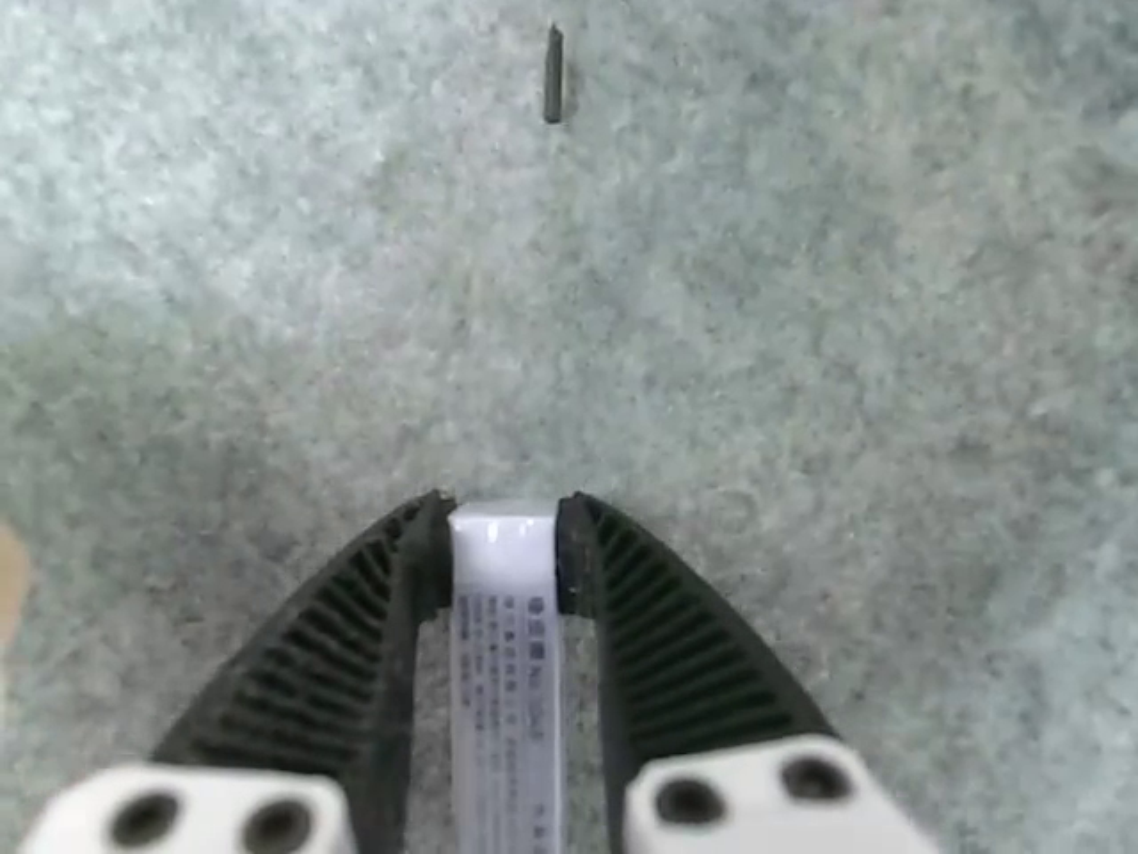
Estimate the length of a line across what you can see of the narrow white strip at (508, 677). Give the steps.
Real size ~ 1.6 cm
Edge pixels: (450, 677), (560, 677)
Size in pixels = 560 - 450 = 110 px
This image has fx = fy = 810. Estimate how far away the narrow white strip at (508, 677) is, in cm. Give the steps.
Distance from the camera = focal length * real size / size in pixels = 810 * 1.6 / 110 = 11.8 cm
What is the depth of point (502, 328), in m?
0.12
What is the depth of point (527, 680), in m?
0.12
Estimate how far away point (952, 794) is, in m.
0.12
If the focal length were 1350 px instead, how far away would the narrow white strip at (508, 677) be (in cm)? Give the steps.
Distance from the camera = focal length * real size / size in pixels = 1350 * 1.6 / 110 = 19.6 cm
